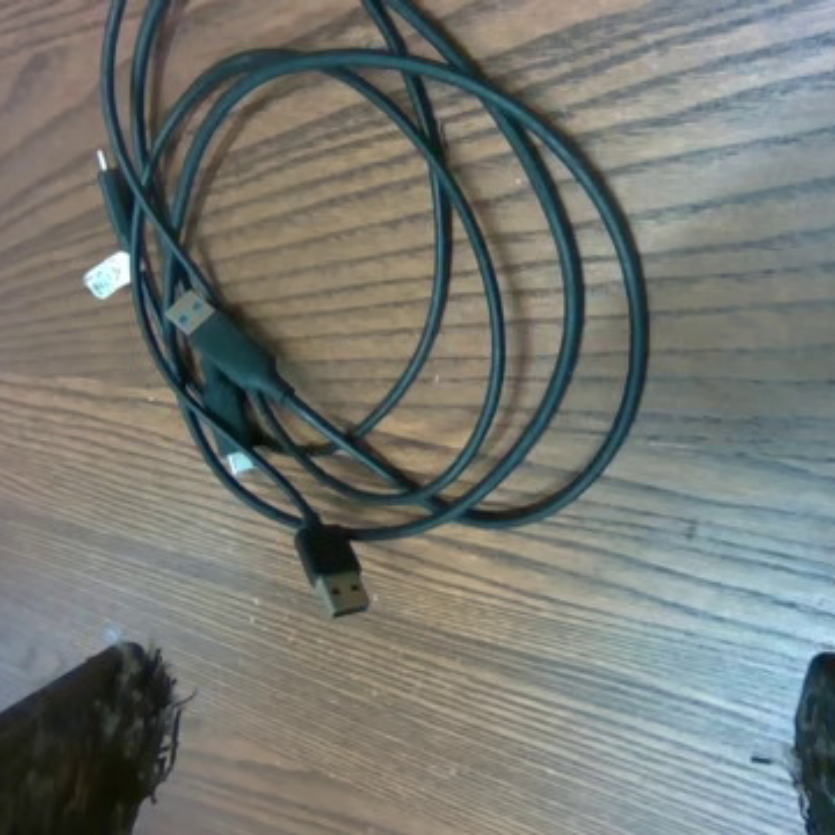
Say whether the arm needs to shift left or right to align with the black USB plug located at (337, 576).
left
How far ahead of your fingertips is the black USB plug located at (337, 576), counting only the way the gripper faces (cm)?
about 12.5 centimetres
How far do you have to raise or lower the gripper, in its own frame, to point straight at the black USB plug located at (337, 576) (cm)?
down by 7.6 centimetres
